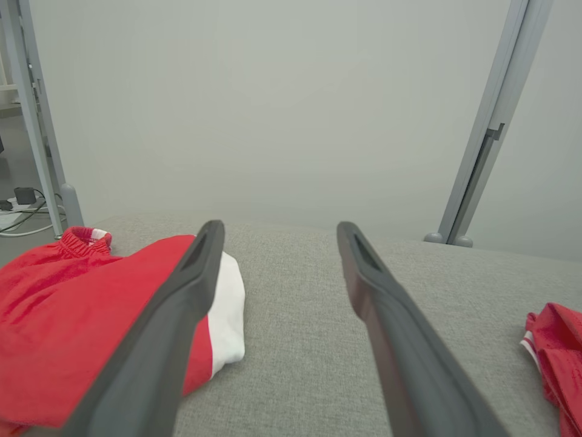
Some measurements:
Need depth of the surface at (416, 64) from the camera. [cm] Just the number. 55.9
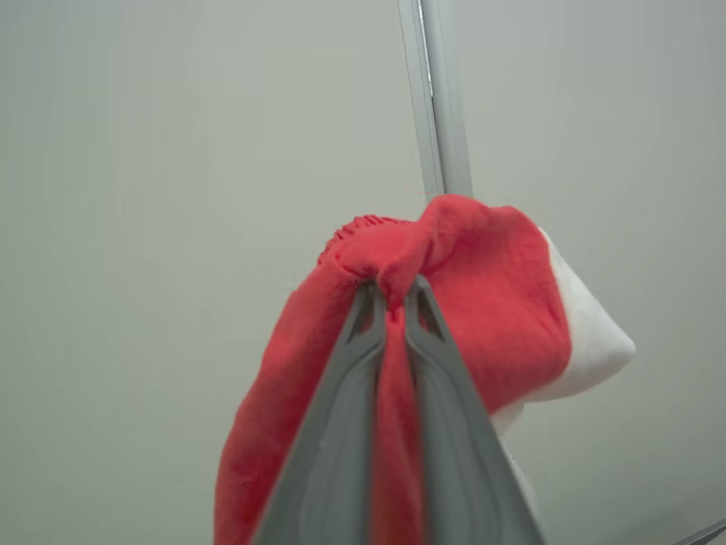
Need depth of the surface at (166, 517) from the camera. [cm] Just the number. 48.3
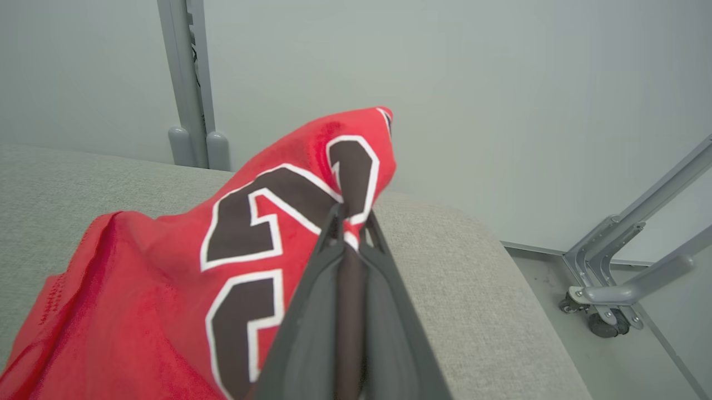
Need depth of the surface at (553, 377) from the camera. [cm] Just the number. 20.1
